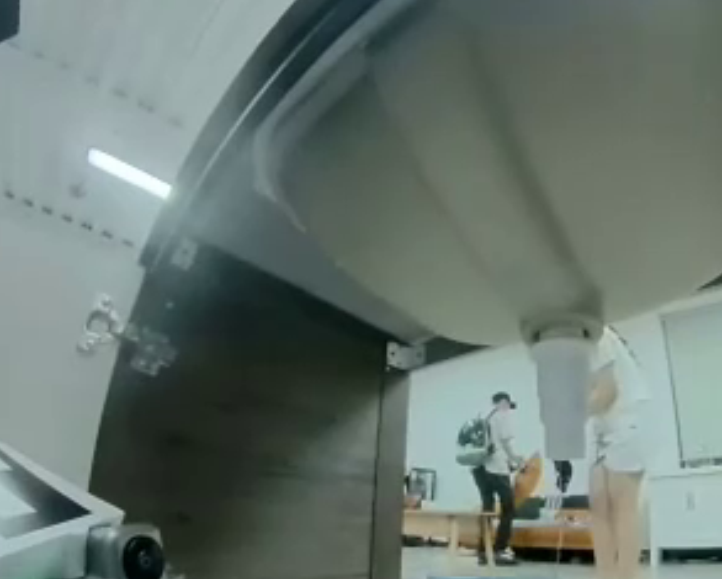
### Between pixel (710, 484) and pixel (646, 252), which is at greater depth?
pixel (710, 484)

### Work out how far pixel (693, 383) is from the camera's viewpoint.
about 2.56 m

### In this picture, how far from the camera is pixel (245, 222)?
about 0.48 m

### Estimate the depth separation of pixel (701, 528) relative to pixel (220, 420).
about 1.13 m

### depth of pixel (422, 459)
about 4.49 m

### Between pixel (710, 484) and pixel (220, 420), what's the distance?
about 3.19 m

